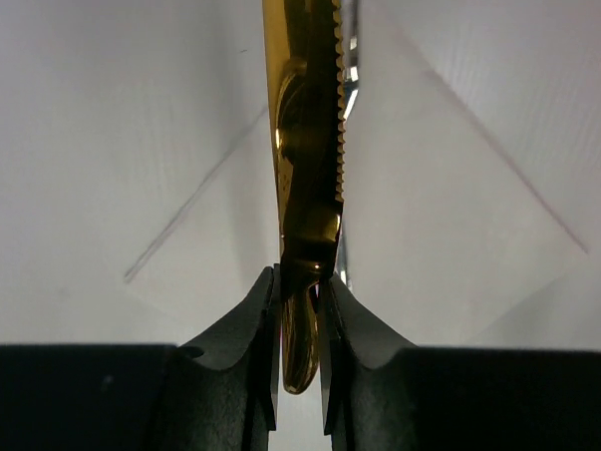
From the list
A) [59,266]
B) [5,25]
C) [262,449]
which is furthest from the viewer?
[59,266]

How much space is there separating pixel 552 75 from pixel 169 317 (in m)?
0.26

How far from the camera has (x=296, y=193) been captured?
0.376ft

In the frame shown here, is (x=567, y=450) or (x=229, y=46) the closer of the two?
(x=567, y=450)

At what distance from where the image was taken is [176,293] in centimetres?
24.7

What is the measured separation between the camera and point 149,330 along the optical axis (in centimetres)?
26.2

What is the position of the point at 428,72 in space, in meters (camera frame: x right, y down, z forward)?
(0.060, -0.072, 0.184)

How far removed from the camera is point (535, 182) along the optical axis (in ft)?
0.69

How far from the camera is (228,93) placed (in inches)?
7.45

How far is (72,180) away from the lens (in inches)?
8.28

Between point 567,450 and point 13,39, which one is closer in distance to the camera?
point 567,450

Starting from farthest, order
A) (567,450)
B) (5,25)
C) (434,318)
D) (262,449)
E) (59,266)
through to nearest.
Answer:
(434,318), (59,266), (5,25), (262,449), (567,450)

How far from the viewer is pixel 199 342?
0.261 ft

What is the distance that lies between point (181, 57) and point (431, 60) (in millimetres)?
116

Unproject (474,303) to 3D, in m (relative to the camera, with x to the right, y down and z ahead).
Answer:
(0.114, 0.051, 0.252)

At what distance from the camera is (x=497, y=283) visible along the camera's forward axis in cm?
24.4

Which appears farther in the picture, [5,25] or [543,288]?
[543,288]

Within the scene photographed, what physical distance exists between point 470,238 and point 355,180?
80 mm

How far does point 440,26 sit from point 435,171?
0.228 ft

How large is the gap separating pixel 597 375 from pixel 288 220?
92 mm

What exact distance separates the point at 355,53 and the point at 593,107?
0.12 m

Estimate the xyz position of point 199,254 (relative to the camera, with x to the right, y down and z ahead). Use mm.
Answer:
(-60, 17, 233)

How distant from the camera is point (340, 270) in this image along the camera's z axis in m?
0.24
